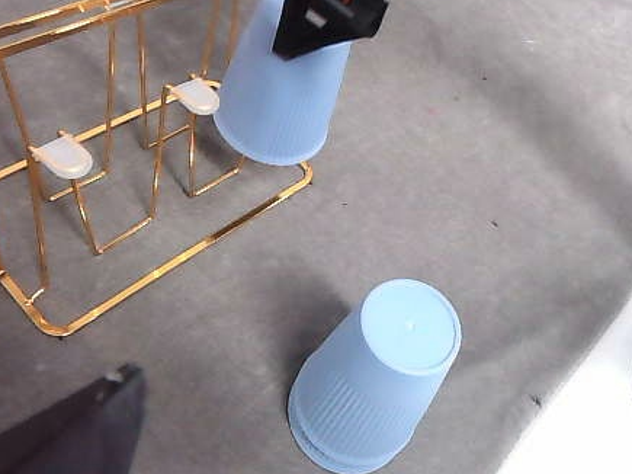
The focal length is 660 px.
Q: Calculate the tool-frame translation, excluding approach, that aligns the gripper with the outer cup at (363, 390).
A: Left: 1.7 cm, then down: 13.8 cm
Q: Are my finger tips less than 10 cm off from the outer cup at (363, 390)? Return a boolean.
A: False
